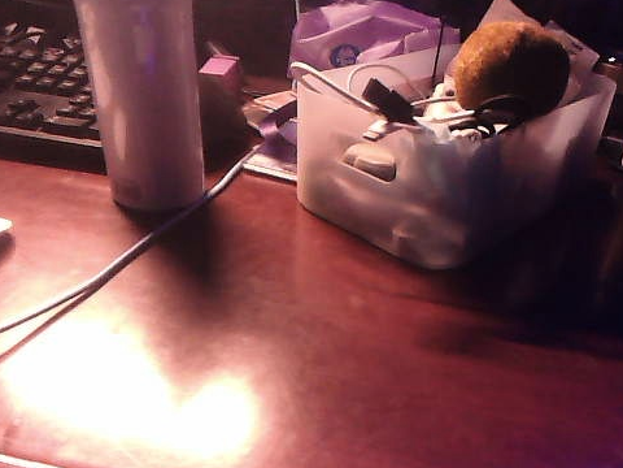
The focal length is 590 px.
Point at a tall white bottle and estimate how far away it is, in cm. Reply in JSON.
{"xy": [142, 96], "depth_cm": 36.6}
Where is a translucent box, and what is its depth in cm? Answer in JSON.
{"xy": [432, 186], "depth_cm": 35.0}
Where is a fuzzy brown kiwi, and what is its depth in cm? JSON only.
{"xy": [510, 64], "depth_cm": 34.3}
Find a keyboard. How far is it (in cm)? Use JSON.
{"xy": [11, 82], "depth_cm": 51.5}
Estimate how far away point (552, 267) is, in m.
0.392
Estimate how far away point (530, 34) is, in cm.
34.5
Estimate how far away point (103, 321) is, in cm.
31.4
